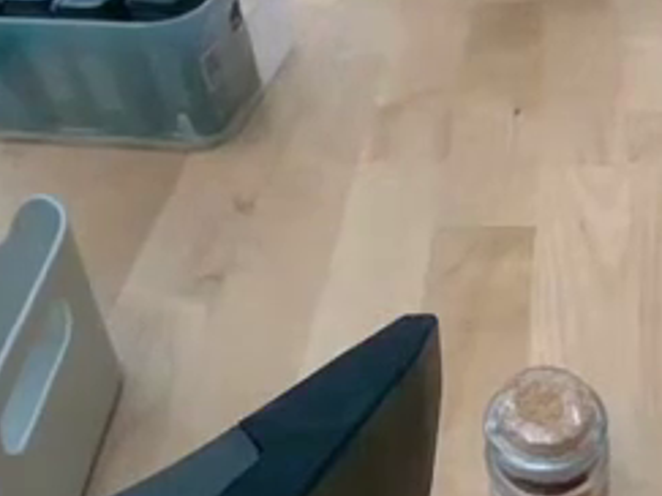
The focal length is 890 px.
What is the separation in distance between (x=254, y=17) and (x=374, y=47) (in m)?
0.081

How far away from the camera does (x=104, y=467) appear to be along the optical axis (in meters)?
0.361

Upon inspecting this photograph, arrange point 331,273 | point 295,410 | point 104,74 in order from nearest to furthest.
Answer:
point 295,410 < point 331,273 < point 104,74

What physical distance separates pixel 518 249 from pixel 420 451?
1.041 ft

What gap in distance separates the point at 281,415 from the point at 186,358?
1.057 feet

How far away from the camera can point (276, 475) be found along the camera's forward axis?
0.067 meters

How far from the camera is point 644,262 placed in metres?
0.379

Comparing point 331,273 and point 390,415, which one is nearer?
point 390,415

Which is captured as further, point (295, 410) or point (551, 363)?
point (551, 363)

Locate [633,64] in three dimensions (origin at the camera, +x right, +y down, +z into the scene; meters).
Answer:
(0.175, -0.108, 0.490)

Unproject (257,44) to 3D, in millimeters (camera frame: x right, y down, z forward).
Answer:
(-39, -115, 517)

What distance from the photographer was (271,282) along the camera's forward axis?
0.417 m

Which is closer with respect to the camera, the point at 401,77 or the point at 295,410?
the point at 295,410

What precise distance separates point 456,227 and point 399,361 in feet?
1.099

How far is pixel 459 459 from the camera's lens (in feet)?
1.080

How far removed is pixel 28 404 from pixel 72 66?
0.227 meters

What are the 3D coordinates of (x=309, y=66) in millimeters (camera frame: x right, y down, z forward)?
(-11, -110, 546)

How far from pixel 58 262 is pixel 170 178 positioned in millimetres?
171

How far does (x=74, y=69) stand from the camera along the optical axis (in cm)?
48.7

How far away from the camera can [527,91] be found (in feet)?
1.608

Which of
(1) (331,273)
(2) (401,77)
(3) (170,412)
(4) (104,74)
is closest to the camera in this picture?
(3) (170,412)

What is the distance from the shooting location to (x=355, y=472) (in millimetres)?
73

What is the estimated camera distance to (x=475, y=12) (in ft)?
1.849
